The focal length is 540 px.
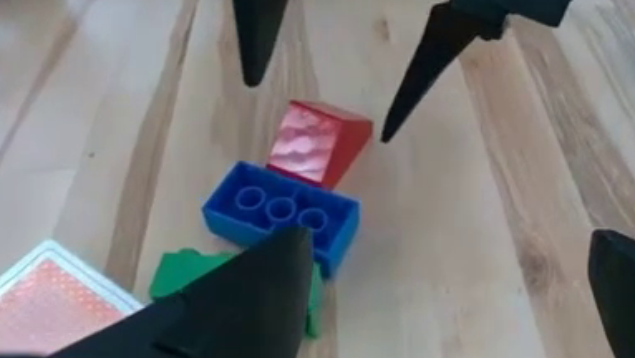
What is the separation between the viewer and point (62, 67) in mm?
364

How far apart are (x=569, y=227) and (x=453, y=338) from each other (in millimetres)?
86

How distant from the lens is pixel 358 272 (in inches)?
10.01

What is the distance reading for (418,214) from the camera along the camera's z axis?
0.893ft

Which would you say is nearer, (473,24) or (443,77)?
(473,24)

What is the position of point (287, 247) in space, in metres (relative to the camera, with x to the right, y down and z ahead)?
(-0.005, 0.012, 0.096)

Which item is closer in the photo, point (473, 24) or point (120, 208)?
point (473, 24)

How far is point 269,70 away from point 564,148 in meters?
0.187

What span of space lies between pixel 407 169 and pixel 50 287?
0.567ft

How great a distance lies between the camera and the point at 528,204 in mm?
270

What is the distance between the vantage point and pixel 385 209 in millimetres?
275

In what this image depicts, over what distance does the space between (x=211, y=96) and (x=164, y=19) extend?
0.092 meters

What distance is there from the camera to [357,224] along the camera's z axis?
10.28 inches

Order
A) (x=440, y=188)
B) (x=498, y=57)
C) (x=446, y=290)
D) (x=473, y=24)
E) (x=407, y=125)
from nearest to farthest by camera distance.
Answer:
(x=473, y=24)
(x=446, y=290)
(x=440, y=188)
(x=407, y=125)
(x=498, y=57)

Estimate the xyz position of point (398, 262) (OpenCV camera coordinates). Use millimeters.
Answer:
(39, 40, 256)

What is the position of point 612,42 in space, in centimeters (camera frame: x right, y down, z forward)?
(20.6, -9.6, 34.8)

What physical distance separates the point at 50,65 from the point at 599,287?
358mm

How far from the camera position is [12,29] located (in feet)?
1.288

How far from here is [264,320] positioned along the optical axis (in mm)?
83

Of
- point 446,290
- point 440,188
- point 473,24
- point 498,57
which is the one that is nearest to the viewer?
point 473,24

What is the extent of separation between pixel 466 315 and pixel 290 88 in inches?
6.91

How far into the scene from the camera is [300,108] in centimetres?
29.0

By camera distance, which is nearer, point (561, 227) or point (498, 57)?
point (561, 227)
